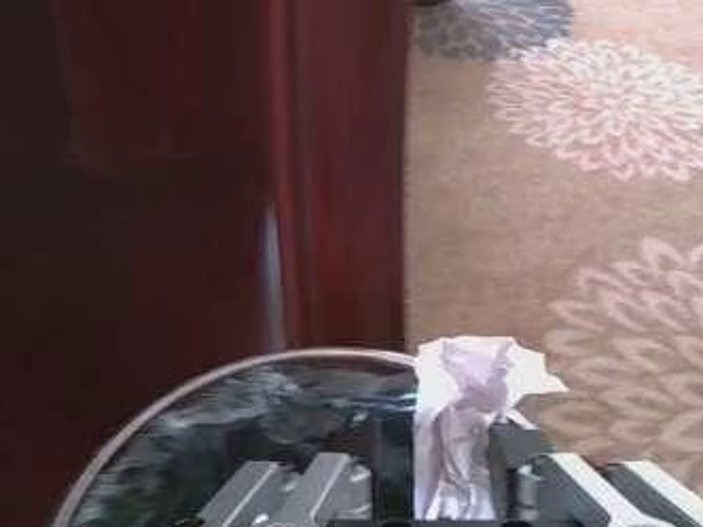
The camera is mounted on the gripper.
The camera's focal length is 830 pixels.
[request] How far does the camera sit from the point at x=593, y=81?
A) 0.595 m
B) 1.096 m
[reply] B
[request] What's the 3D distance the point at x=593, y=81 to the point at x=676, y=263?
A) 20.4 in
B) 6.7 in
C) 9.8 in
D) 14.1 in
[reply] D
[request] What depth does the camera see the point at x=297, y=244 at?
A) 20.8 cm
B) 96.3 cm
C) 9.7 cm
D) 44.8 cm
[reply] D
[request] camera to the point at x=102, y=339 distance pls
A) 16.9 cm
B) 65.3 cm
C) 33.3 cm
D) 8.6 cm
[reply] B
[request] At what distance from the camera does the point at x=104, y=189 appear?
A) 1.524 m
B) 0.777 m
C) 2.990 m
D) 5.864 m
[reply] B
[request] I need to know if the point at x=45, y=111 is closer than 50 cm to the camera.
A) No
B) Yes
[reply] A
